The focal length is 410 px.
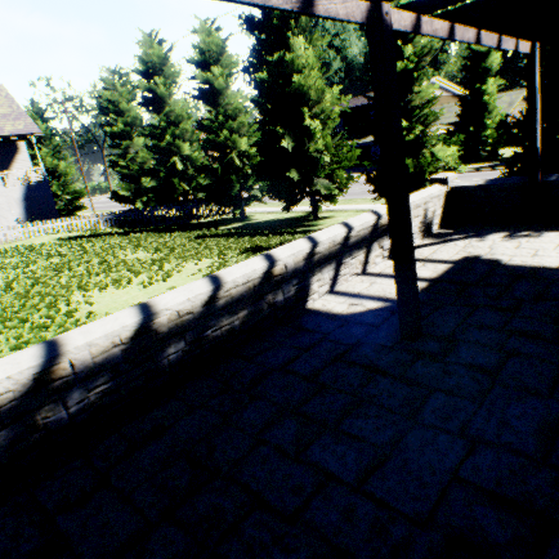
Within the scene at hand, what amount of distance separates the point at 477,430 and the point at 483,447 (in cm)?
16

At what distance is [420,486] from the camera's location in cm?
247

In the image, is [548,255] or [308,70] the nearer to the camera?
[548,255]

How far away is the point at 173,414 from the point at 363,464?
5.73ft

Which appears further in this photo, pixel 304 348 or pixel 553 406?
pixel 304 348

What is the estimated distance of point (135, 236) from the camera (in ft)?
56.9

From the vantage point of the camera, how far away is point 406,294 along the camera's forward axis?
391cm

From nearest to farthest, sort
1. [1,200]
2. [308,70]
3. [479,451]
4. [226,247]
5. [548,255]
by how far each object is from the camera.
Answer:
[479,451] → [548,255] → [226,247] → [308,70] → [1,200]

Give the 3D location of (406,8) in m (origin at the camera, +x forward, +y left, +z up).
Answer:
(3.77, -1.24, 2.65)

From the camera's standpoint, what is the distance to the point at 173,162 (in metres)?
25.8

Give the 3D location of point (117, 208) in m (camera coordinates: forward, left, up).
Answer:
(49.81, 19.05, 8.63)

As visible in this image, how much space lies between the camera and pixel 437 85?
14.0m

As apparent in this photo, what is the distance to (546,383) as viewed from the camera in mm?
3079

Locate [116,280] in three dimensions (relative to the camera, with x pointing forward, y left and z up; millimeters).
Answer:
(9691, 3685, 16)

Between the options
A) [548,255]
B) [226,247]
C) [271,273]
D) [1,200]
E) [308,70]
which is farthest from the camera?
[1,200]

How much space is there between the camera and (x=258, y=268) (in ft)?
15.6

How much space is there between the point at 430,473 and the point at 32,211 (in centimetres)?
3432

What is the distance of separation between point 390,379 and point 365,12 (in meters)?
3.01

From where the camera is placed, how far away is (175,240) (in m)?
15.2

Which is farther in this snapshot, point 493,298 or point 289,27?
point 289,27

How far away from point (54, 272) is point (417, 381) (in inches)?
420

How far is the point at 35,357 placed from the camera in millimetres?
3336

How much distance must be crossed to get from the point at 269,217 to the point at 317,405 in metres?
20.3
